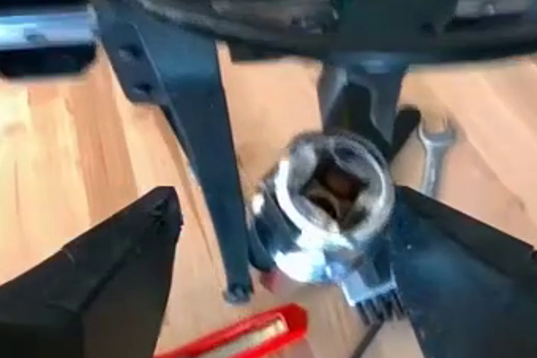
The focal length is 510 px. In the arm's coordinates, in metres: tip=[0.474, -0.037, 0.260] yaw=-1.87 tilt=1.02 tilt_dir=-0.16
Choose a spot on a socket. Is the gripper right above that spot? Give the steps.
Socket: at (321, 204)
Spot straight below the gripper: (289, 210)
Gap right in the picture ≈ 0.007 m
Gap up in the picture ≈ -0.005 m
Picture right, in the arm's axes = (cos(yaw), sin(yaw)) = (cos(-1.87), sin(-1.87)) = (-0.295, -0.956)
Picture up, in the arm's axes = (-sin(yaw), cos(yaw)) = (0.956, -0.295)
Move = gap right × picture right + gap up × picture up = 0.007 × (-0.295, -0.956) + (-0.005) × (0.956, -0.295) = (-0.007, -0.005) m
Target = tip + move = (0.474, -0.037) + (-0.007, -0.005) = (0.467, -0.042) m
Distance to move = √((-0.007)² + (-0.005)²) = 0.009 m
Lined up (within 0.02 m)? 0.009 < 0.02, so yes
